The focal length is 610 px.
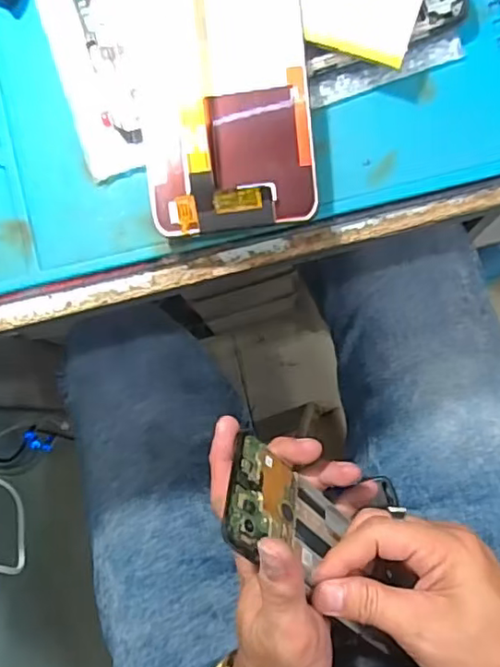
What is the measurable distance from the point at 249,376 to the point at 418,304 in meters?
0.57

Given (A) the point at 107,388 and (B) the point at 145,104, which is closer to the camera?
(B) the point at 145,104

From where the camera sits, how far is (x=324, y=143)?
0.28 m

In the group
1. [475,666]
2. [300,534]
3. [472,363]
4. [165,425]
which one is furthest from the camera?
[165,425]

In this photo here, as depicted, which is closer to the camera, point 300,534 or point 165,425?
point 300,534

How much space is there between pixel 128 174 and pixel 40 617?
58.8 cm

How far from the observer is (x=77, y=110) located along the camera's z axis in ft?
0.95

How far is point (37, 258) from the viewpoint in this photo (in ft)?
0.94

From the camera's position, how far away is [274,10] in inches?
10.74

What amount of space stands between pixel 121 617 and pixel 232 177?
32.9cm

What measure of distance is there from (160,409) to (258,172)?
0.869 ft

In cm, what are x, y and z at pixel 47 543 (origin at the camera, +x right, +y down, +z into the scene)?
(-24.9, 26.2, 73.0)

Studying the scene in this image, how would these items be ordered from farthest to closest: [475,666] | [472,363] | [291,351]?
[291,351]
[472,363]
[475,666]

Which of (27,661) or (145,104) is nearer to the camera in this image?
(145,104)

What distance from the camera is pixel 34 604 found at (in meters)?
0.67

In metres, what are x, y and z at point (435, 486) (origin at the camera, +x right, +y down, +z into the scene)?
(0.127, 0.105, 0.396)

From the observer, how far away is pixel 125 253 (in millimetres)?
285

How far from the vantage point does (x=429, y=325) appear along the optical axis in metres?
0.43

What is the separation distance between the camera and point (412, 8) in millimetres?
268

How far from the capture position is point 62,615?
2.338 ft

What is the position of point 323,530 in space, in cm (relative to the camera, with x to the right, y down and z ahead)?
(4.3, 11.7, 34.3)

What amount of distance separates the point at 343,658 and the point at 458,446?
156 mm

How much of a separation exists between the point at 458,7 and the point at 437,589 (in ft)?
0.86
